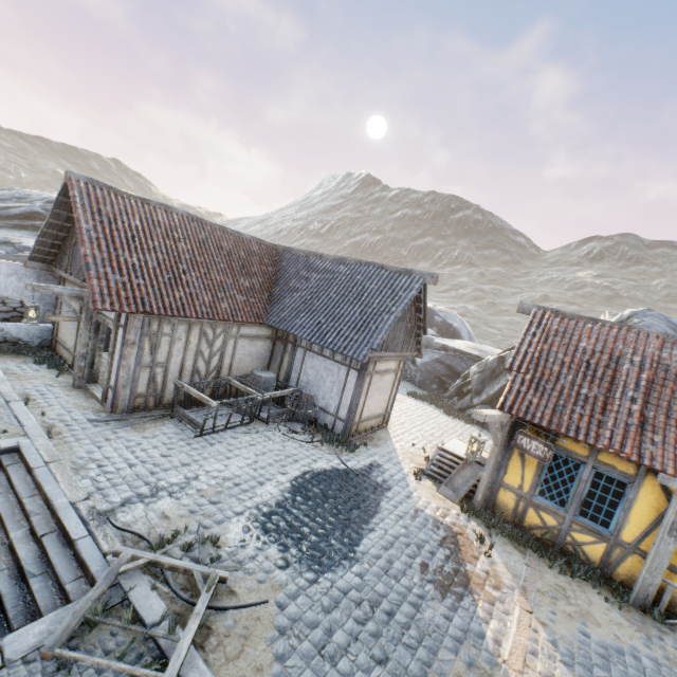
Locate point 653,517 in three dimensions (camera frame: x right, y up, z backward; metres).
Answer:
(6.68, -3.81, -7.19)

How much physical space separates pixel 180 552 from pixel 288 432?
17.7 ft

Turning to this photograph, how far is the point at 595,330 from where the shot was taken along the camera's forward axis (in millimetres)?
9289

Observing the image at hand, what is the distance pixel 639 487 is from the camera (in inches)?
288

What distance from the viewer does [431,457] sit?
10781 mm

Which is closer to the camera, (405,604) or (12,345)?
(405,604)

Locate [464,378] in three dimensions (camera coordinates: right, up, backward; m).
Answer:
(7.45, -2.34, -19.95)

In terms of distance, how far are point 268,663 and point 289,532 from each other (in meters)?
2.34

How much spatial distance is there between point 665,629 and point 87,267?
1473 cm

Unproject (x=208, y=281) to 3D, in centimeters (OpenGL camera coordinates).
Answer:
(-424, 185, -1107)

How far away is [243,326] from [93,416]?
4898 millimetres

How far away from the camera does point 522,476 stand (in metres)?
8.57

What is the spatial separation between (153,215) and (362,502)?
10468 mm

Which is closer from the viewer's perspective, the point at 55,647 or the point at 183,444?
the point at 55,647

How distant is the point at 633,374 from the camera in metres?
8.18

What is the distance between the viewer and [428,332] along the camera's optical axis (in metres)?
30.9

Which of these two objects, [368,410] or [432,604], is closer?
[432,604]

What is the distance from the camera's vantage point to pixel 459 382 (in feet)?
66.0

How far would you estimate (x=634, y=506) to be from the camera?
7.36 meters

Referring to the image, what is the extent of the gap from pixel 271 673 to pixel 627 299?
93.9 m

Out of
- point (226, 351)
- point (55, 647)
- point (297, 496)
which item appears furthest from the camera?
point (226, 351)

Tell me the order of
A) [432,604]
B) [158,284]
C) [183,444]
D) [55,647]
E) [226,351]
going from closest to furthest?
[55,647] → [432,604] → [183,444] → [158,284] → [226,351]

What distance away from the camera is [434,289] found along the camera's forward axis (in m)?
74.3
